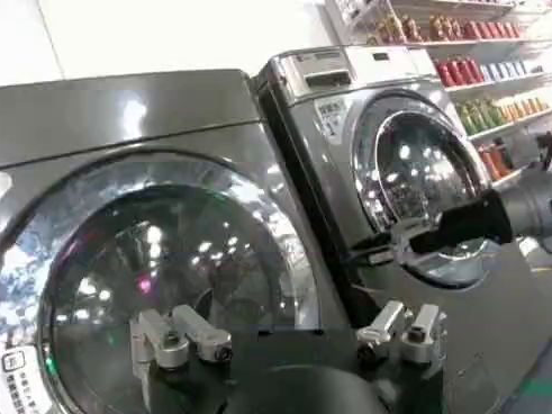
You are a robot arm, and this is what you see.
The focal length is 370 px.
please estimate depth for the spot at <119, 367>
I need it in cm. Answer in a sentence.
From the lens, the spot at <119, 367> is about 57 cm away.

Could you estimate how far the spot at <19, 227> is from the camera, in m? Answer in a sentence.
The spot at <19, 227> is at a depth of 0.53 m.

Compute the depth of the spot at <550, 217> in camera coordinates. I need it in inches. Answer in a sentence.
The depth of the spot at <550, 217> is 17 in.

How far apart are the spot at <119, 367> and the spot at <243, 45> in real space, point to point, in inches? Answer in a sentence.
From the spot at <119, 367> to the spot at <243, 45> it is 76 in.

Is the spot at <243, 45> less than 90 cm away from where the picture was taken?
No

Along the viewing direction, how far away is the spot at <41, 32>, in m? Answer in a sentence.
Relative to the camera, the spot at <41, 32> sits at a depth of 1.54 m.

